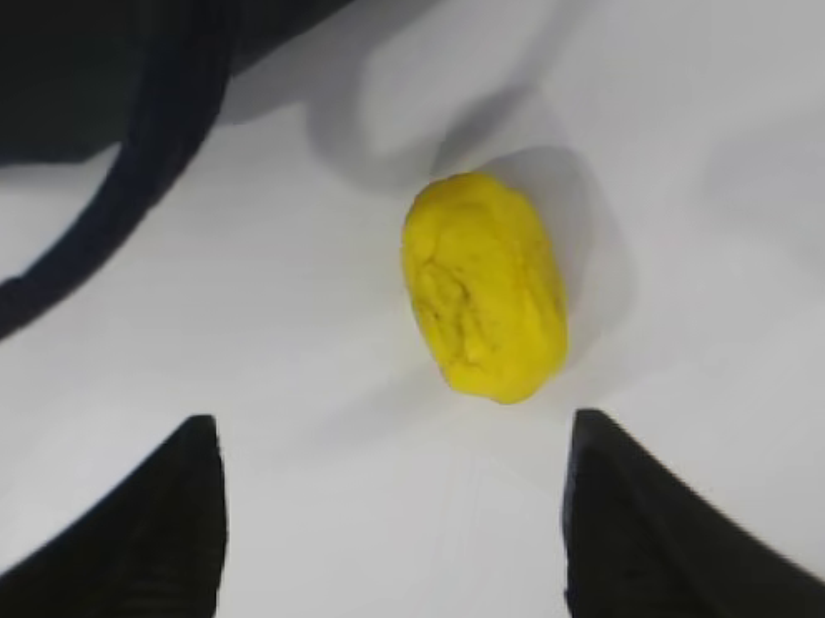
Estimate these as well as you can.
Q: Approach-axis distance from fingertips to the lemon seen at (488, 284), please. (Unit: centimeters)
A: Something like 11.1 centimeters.
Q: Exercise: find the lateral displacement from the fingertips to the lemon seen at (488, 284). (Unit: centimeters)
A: 3.0 centimeters right, roughly.
